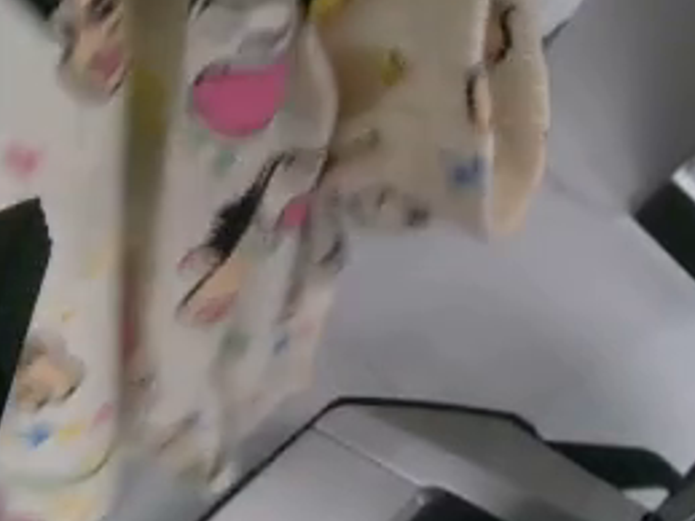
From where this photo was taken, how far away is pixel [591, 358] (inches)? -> Approx. 40.1 in
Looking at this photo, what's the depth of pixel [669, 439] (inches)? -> Approx. 39.1 in
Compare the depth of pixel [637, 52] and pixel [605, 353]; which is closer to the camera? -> Pixel [605, 353]
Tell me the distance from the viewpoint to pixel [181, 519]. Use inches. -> Approx. 32.6 in
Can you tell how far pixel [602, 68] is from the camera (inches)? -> Approx. 49.1 in
